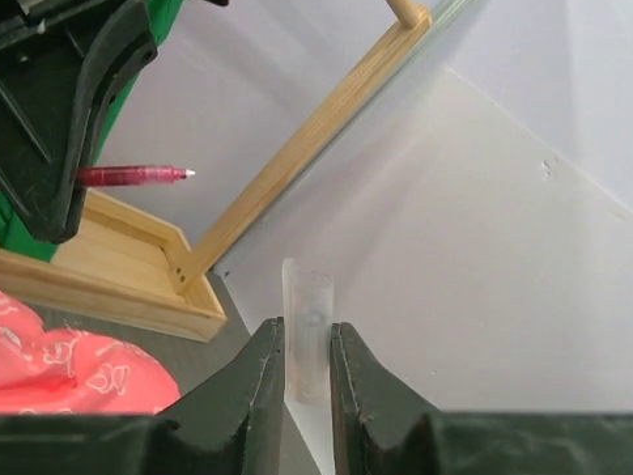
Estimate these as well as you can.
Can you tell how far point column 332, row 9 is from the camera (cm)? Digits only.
86.4
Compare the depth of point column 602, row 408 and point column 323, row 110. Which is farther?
point column 323, row 110
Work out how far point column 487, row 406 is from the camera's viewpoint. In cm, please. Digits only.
69.7
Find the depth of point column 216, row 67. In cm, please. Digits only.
83.4
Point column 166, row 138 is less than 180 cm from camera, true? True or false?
true
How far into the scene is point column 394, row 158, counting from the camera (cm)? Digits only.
93.2
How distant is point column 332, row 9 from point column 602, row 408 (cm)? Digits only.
71.3
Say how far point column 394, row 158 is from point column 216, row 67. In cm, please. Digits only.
34.0
